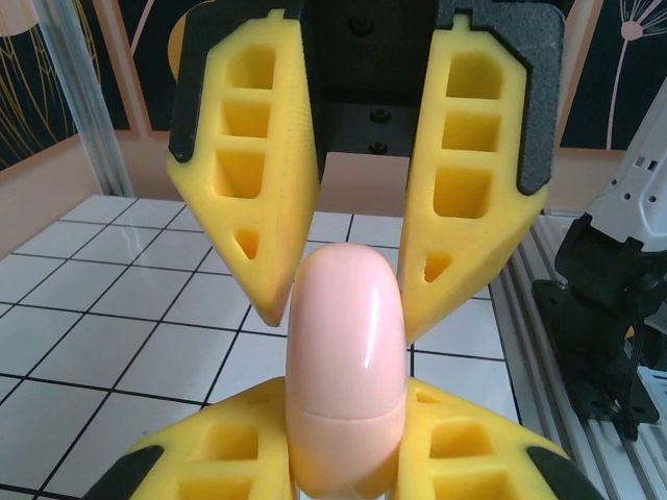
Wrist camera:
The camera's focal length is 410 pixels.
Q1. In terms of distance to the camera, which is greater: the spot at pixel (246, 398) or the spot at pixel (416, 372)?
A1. the spot at pixel (416, 372)

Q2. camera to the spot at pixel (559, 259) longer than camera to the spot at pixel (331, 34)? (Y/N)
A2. Y

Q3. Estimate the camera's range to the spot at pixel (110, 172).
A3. ~79.1 centimetres

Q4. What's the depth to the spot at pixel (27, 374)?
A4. ~43.2 centimetres

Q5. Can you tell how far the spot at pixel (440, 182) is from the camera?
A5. ~8.4 centimetres

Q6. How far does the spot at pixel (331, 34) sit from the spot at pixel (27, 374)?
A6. ~49.1 centimetres

